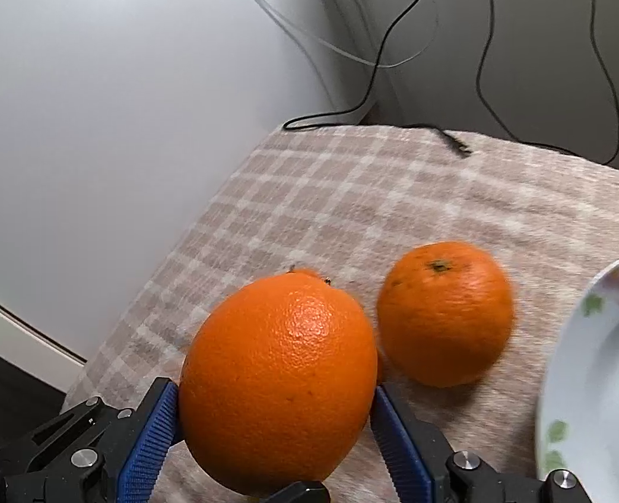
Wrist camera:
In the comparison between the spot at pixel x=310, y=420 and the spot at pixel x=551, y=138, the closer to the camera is the spot at pixel x=310, y=420.
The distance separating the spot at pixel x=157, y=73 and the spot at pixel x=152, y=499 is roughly 38.9 cm.
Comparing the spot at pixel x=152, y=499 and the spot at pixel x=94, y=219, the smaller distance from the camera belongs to the spot at pixel x=152, y=499.
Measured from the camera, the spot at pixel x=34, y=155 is 25.5 cm away.
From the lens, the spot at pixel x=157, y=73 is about 33.1 cm away.
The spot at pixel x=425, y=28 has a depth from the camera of 45.7 cm.
